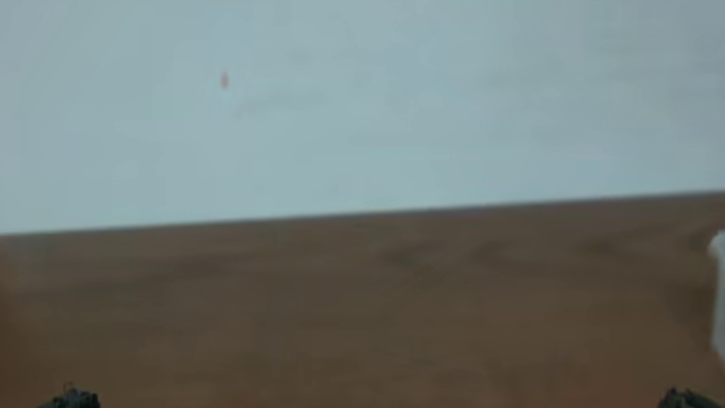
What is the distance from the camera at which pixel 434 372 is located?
44.2cm

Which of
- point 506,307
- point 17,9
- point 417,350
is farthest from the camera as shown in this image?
point 17,9

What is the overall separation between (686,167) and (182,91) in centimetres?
54.6

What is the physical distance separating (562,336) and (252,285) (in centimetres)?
29.0

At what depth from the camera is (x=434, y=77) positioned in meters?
0.598

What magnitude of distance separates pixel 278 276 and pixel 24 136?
1.138 feet

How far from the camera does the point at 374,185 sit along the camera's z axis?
66.1 cm

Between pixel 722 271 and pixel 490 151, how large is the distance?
0.280 meters

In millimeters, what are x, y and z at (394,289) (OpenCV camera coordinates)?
(29, 79, 543)

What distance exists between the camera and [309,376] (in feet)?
1.487

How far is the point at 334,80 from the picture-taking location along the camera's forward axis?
61.0 centimetres

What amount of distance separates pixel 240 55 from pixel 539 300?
378 mm

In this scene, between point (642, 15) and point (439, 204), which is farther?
point (439, 204)

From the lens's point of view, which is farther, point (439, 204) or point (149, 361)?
point (439, 204)

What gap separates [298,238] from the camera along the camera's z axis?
64.7 cm

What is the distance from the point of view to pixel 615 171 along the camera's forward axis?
631 mm

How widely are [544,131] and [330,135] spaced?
0.226 m

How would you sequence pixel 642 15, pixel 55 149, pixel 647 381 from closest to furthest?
pixel 647 381 → pixel 642 15 → pixel 55 149

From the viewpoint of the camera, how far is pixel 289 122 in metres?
0.635

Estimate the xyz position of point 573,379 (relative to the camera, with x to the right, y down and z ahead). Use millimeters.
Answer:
(152, 127, 418)

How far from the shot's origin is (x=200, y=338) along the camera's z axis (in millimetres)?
510

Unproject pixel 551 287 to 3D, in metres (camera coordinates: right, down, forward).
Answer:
(0.168, 0.074, 0.519)
